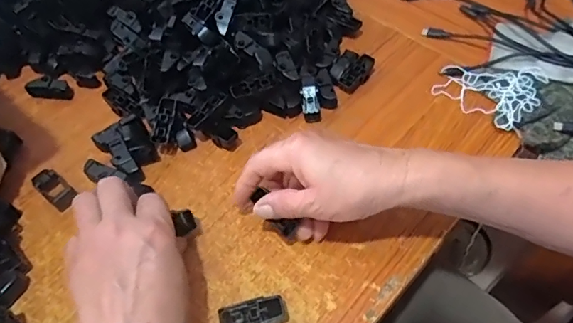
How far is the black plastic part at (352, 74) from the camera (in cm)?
49.6
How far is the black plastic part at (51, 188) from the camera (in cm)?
42.6
